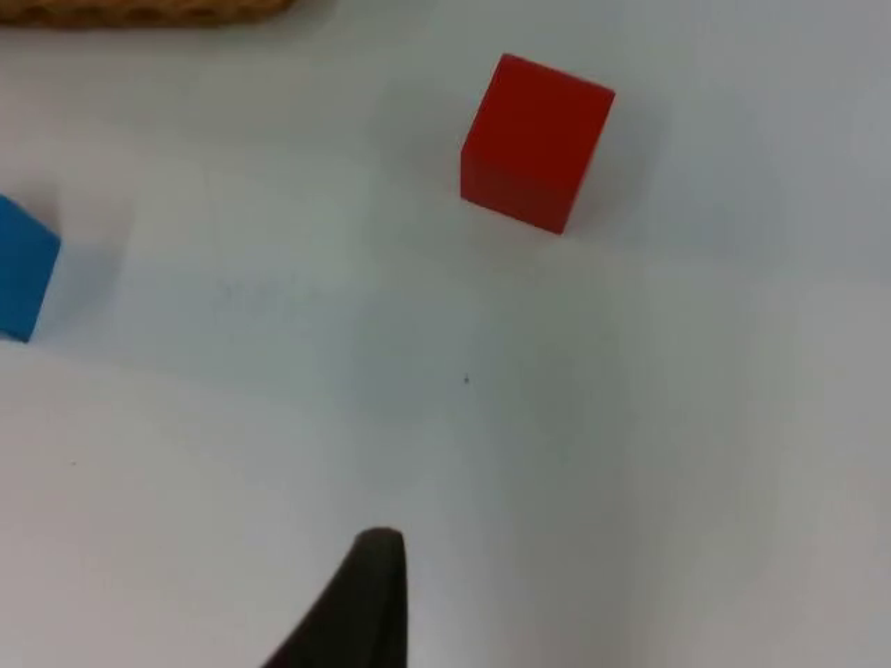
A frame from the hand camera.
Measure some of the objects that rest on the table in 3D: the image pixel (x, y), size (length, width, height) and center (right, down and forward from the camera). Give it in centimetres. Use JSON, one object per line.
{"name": "red cube", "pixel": [532, 139], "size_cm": [4.9, 4.8, 4.8], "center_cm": [3.7, -7.6, 36.1]}

